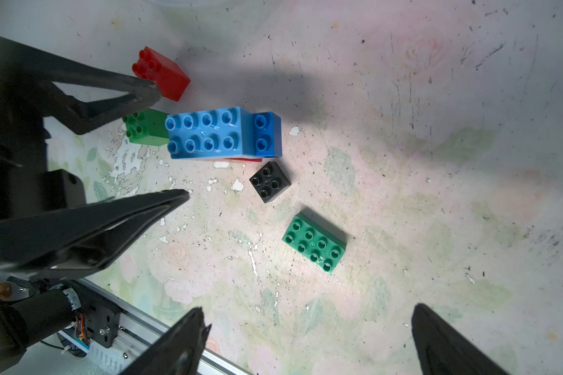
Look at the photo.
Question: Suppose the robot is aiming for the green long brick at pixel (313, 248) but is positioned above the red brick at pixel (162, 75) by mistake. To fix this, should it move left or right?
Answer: right

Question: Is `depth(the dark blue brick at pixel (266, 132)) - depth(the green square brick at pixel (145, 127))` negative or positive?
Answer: negative

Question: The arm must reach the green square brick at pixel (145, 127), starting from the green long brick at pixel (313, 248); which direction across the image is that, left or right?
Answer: left

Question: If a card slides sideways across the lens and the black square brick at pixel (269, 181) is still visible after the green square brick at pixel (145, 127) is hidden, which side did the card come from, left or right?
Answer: left

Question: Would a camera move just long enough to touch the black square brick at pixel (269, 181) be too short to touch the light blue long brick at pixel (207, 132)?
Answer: no

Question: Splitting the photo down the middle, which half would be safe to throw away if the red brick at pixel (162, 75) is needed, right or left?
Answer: right

